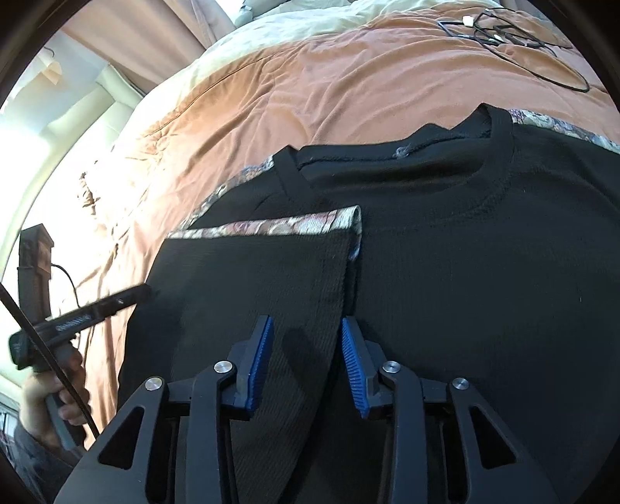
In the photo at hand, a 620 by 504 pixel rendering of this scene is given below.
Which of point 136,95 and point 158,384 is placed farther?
point 136,95

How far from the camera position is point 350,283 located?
0.440ft

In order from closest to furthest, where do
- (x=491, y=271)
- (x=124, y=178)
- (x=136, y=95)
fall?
(x=491, y=271) < (x=124, y=178) < (x=136, y=95)

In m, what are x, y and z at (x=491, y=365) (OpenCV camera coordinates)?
(0.095, 0.053, 0.089)

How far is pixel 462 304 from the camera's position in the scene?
0.356 feet

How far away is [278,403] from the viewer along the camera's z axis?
115 mm

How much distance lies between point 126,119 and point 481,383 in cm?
159.6

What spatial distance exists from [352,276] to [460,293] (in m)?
0.063

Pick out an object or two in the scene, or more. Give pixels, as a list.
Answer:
- orange bedspread [310,97]

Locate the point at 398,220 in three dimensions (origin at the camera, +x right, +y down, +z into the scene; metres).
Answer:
(0.055, -0.025, 0.140)

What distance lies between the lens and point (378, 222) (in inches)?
5.63

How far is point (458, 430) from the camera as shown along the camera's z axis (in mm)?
45

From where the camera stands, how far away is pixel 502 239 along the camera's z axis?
0.355ft

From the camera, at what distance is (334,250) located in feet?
0.466

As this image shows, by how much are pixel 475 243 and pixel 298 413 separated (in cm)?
13.7

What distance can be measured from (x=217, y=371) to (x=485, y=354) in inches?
4.95

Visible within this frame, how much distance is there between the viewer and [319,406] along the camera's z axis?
0.112 meters
